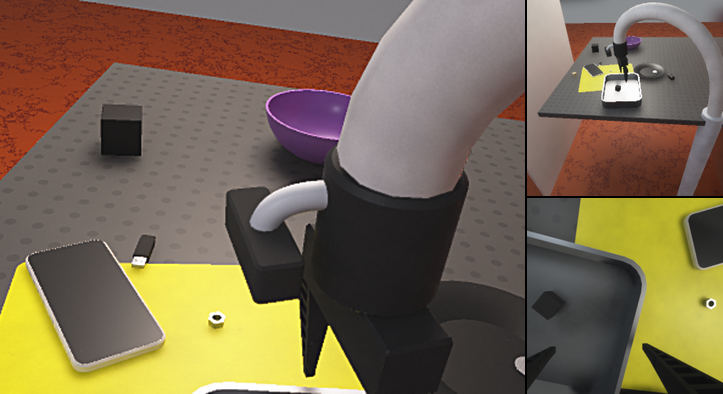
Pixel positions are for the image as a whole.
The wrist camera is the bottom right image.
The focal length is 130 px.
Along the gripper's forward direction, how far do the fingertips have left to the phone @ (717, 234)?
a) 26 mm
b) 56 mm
a) 26 mm
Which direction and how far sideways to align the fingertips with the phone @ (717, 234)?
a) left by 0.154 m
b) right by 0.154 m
b) right by 0.154 m
